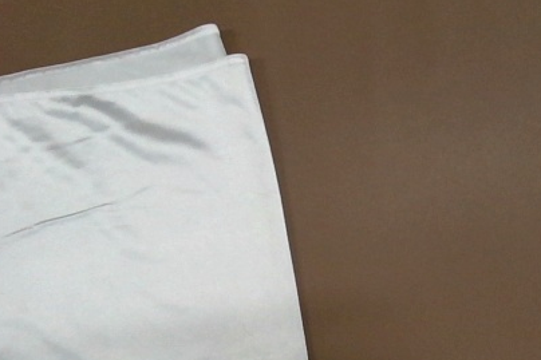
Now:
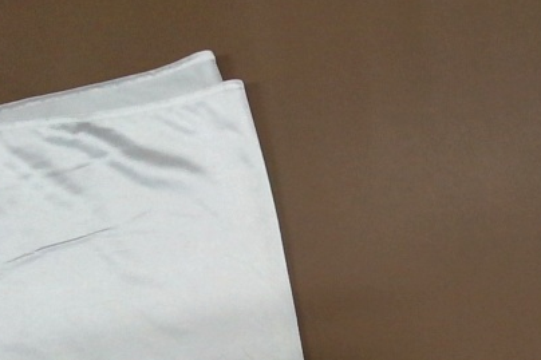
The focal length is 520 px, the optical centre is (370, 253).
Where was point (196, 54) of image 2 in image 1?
[200, 27]
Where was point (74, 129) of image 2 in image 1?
[75, 102]
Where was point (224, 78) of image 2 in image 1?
[228, 52]
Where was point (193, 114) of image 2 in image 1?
[196, 88]
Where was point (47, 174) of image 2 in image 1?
[47, 147]
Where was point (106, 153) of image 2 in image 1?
[108, 127]
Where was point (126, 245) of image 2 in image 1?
[127, 220]
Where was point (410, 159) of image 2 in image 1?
[414, 138]
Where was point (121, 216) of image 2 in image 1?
[122, 190]
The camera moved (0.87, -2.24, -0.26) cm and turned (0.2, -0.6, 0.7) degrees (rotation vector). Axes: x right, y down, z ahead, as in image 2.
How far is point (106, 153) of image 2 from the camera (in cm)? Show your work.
Match in image 1: (108, 127)
Lens distortion: small
With the camera's turn undone = (108, 127) rotated by (-0.2, 0.6, -0.7) degrees = (114, 133)
Disparity in y = 133 - 153 = -20 px
Pixels from centre = 133 - 253 = -120 px
Depth = (focal length * move down - pixels from centre * move ahead) / disparity = (520 * (-2.24) - (-120) * (-0.26)) / (-20) = (-1164.8 - 31.2) / (-20) = -1196 / (-20) = 59.8 cm
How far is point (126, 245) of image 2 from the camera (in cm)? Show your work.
Match in image 1: (127, 220)
Lens distortion: small
With the camera's turn undone = (127, 220) rotated by (-0.2, 0.6, -0.7) degrees = (133, 225)
Disparity in y = 225 - 245 = -20 px
Pixels from centre = 225 - 253 = -28 px
Depth = (focal length * move down - pixels from centre * move ahead) / disparity = (520 * (-2.24) - (-28) * (-0.26)) / (-20) = (-1164.8 - 7.28) / (-20) = -1172.08 / (-20) = 58.6 cm
